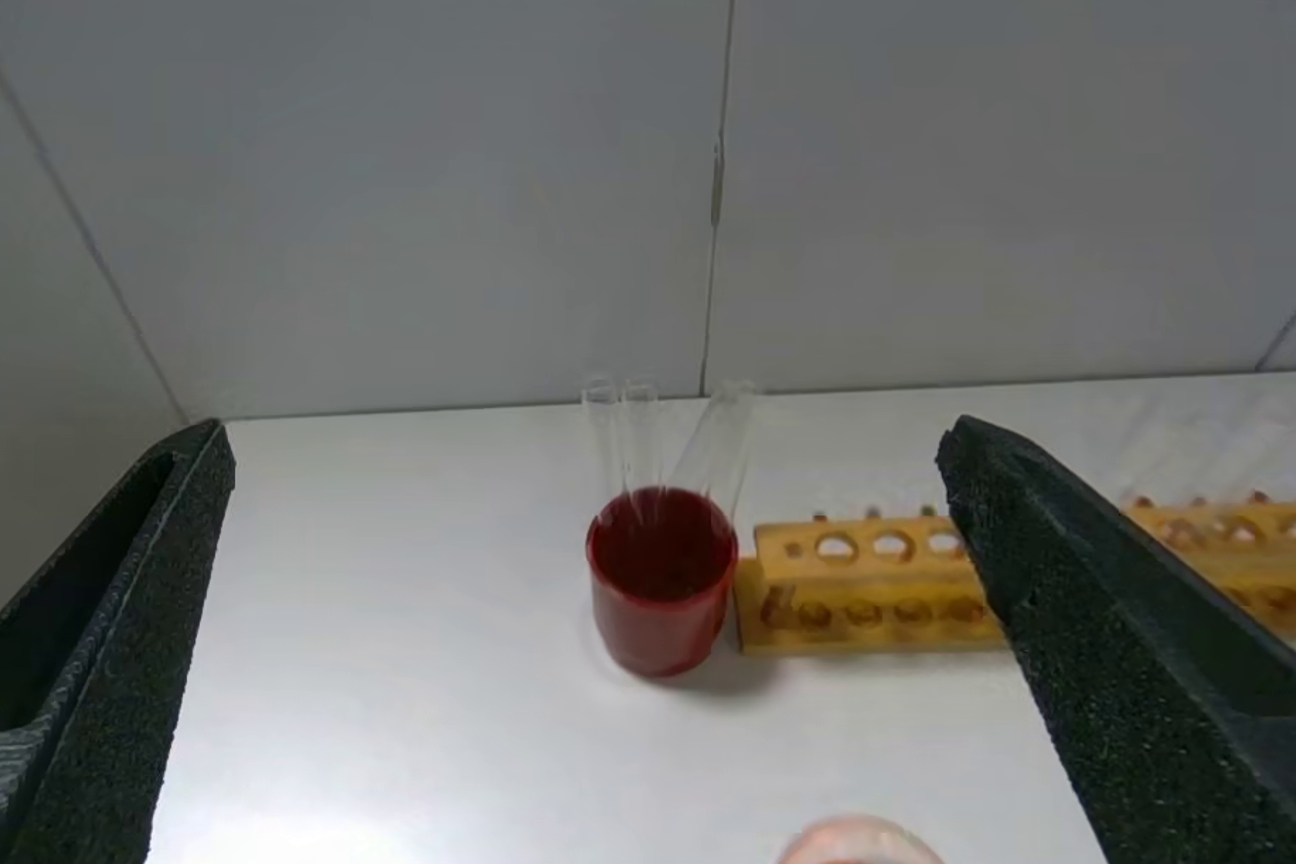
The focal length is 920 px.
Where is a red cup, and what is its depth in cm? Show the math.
Pixel: (659, 536)
Endpoints: (662, 487), (662, 676)
Apparent span = 676 - 487 = 189 px
Actual span ≈ 11.0 cm
Depth = focal length × actual span / apparent span = 920 × 11.0 / 189 = 53.5 cm
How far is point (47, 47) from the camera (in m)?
0.510
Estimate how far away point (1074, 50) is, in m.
0.485
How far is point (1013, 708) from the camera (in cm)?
51.2
